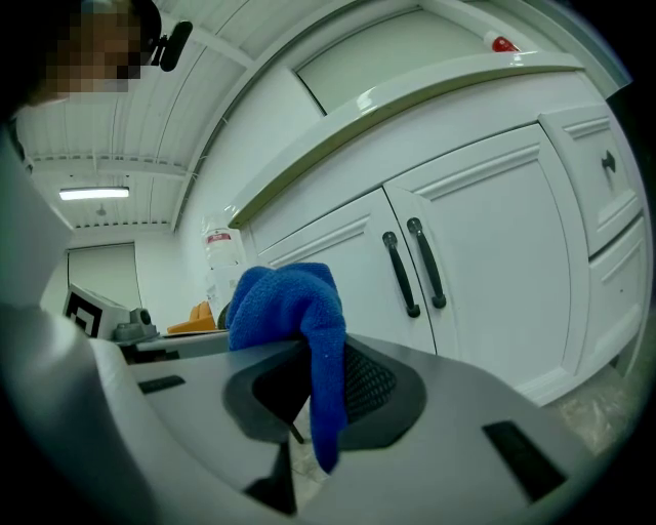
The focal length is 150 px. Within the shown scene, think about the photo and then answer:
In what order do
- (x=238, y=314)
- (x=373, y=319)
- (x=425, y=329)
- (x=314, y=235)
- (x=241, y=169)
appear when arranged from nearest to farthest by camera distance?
1. (x=238, y=314)
2. (x=425, y=329)
3. (x=373, y=319)
4. (x=314, y=235)
5. (x=241, y=169)

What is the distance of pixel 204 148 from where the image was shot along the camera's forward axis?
1.634m

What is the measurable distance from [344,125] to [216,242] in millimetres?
1274

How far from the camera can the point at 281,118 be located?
954 millimetres

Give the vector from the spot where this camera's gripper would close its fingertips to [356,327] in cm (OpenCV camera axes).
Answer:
(5.6, 6.6, 14.3)

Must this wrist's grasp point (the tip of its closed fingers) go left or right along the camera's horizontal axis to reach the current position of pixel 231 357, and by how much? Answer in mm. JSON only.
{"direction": "left", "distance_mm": 41}

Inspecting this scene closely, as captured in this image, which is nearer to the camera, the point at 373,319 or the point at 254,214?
the point at 373,319

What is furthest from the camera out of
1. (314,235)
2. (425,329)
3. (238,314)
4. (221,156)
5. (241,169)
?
(221,156)

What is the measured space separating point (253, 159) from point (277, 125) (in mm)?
349

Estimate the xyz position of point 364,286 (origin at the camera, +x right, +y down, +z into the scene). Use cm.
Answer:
(5.8, 4.5, 23.7)

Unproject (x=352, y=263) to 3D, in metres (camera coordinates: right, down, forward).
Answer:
(0.039, 0.008, 0.244)

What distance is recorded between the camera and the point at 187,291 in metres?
2.757

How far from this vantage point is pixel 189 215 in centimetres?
228.5

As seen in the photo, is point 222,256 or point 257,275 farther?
point 222,256

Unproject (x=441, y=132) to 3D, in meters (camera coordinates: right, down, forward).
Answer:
(0.159, -0.176, 0.151)

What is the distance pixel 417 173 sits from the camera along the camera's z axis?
7.06 inches

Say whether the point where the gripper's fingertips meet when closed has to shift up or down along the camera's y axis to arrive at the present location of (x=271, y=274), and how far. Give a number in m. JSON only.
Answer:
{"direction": "up", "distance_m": 0.043}

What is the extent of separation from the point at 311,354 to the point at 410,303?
15.0cm

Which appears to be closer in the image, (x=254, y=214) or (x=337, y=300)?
(x=337, y=300)

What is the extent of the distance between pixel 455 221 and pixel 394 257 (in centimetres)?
9.8

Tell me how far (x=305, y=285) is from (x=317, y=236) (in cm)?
18.1

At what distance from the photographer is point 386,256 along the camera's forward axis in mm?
214

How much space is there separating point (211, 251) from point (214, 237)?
11.7 centimetres

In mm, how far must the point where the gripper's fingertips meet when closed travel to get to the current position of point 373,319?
157

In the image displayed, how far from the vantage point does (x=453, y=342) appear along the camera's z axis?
0.173 meters

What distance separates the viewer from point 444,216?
0.567ft

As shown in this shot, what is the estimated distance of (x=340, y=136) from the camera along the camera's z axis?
8.15 inches
